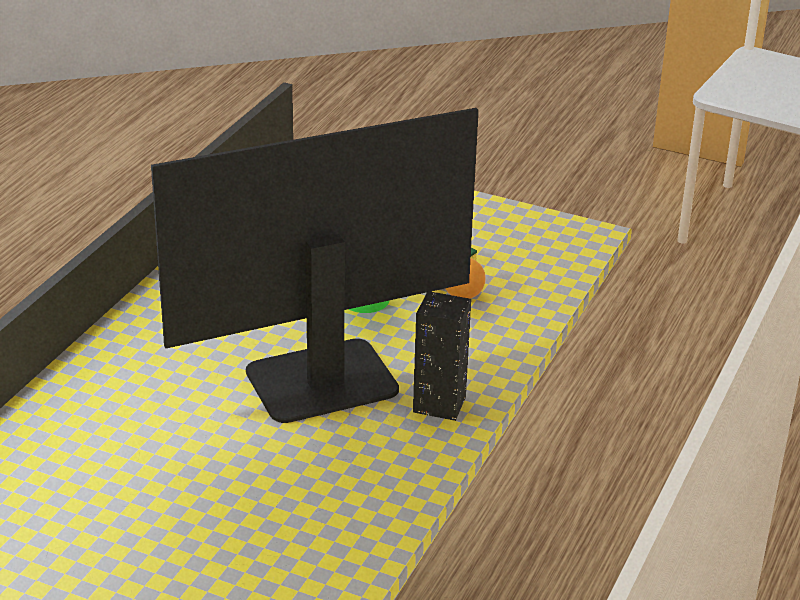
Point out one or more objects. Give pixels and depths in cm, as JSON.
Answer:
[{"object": "monitor", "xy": [315, 247], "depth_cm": 246.0}]

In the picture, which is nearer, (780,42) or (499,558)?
(499,558)

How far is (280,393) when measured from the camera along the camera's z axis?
2598mm

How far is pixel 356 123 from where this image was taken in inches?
206.19

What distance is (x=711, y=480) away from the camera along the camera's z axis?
7.572 feet

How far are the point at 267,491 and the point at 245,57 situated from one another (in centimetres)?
338.7

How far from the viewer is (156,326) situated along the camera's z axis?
276.5 cm

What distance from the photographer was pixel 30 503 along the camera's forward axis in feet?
7.802

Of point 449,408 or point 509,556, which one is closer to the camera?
point 449,408

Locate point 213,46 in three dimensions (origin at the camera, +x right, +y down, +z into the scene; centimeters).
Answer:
(-63.9, -86.9, 553.4)

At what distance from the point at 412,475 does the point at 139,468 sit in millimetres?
415

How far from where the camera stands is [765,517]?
124.75 inches

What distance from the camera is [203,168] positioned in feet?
7.671

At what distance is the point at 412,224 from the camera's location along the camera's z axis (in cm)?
254.2

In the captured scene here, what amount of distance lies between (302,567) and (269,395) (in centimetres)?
39.4

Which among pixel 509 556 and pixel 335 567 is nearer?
pixel 335 567

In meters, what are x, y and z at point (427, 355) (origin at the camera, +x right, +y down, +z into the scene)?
(0.043, 0.086, 2.510)

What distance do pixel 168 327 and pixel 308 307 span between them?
0.223 meters
